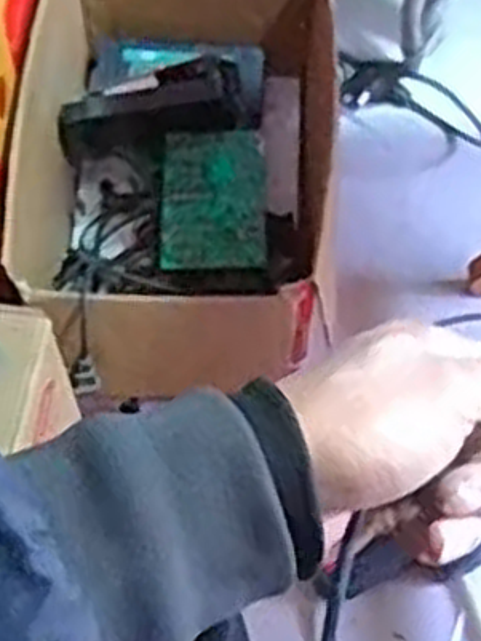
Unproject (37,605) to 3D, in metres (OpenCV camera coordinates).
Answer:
(-0.059, 0.081, 0.321)

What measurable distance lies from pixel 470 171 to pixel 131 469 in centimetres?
89.5

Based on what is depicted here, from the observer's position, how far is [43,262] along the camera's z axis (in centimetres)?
103.9

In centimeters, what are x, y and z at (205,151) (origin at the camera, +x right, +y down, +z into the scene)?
(-3.1, -15.0, 107.1)

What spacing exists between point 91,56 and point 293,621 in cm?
59.4

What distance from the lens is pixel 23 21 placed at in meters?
1.03

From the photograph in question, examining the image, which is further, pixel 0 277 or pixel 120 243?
pixel 120 243

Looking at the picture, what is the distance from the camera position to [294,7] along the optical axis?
1.15 metres

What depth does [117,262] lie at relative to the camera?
3.537 ft

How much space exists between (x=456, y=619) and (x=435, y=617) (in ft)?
0.06

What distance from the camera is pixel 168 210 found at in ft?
3.40

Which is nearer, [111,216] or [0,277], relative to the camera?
[0,277]

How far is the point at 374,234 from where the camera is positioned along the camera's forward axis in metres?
1.22

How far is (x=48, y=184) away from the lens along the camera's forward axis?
3.490 feet

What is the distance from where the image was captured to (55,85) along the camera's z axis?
3.568 feet

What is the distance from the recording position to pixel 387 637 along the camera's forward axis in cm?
95.8

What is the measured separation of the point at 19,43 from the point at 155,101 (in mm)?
129

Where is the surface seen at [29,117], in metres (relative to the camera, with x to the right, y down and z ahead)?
(-0.181, -0.171, 1.028)

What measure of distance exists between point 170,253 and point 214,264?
1.67 inches

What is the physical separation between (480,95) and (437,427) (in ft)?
2.81
